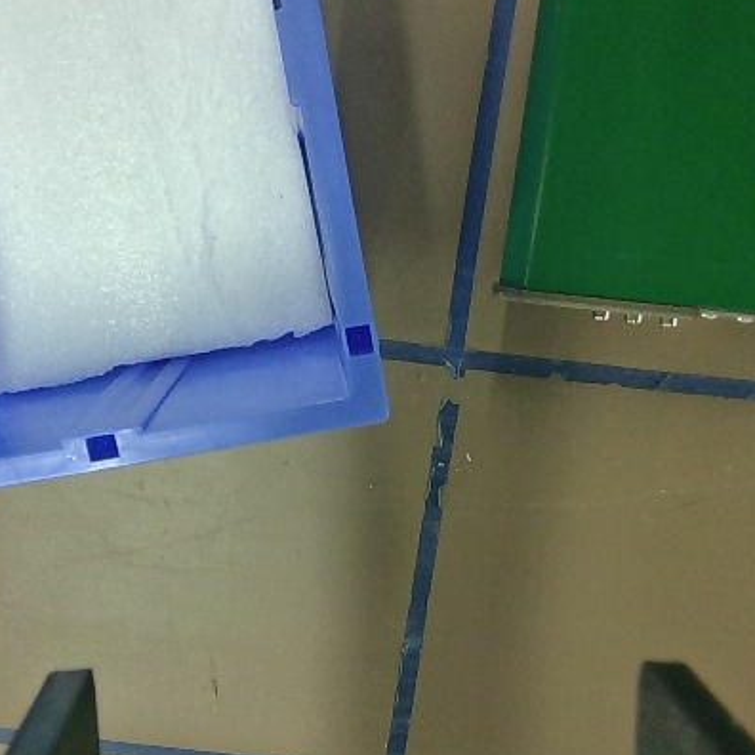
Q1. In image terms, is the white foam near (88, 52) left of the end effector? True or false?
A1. True

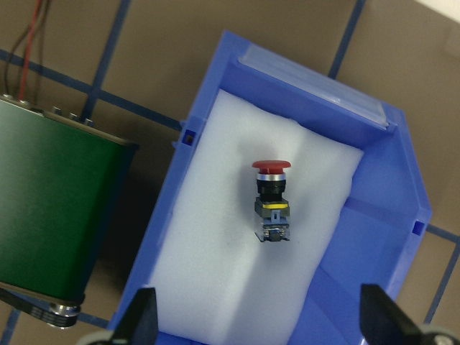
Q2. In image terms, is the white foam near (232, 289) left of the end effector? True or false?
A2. True

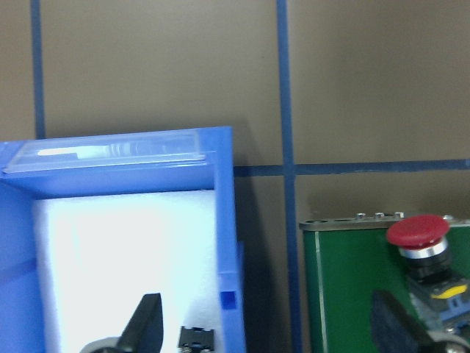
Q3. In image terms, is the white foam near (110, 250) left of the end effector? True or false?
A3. True

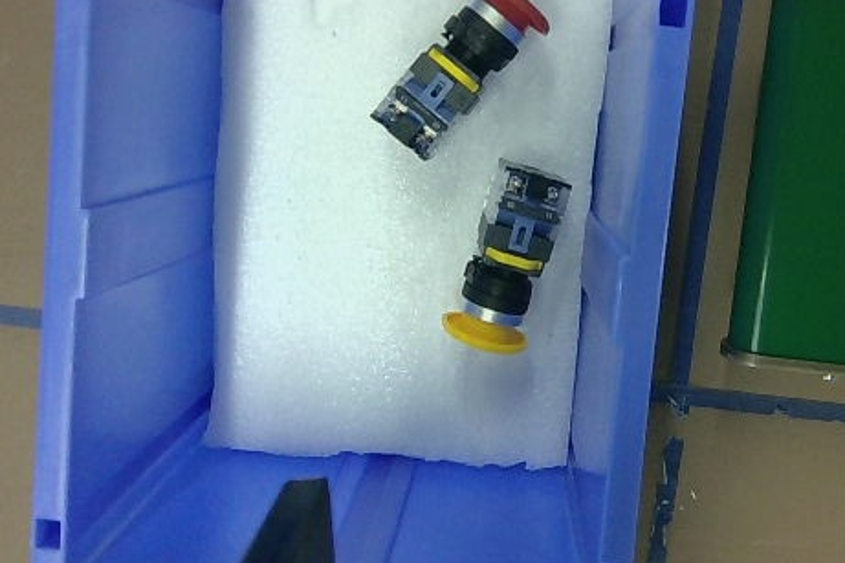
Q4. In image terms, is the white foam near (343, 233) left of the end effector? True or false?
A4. True

